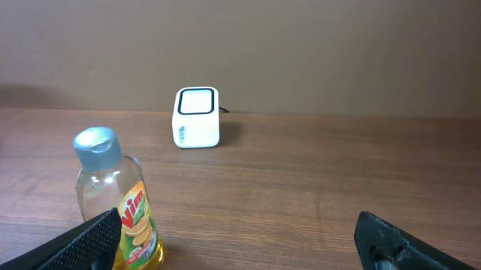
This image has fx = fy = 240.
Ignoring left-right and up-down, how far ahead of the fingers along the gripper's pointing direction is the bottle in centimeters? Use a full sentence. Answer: Along where the gripper points, the separation between its tips and the bottle is 8.9cm.
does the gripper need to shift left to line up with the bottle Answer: Yes.
